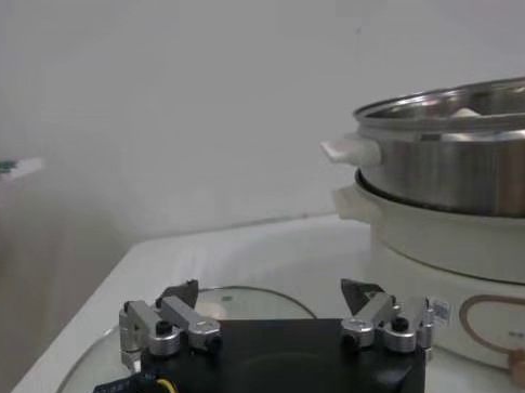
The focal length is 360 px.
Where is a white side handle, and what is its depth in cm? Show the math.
Pixel: (353, 149)
Edge pixels: (323, 149), (380, 149)
Size in pixels = 380 - 323 = 57 px
Real size: about 5.6 cm
Distance from the camera = focal length * real size / size in pixels = 360 * 5.6 / 57 = 35.4 cm
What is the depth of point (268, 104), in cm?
65.1
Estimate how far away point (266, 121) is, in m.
0.660
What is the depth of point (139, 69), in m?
0.642
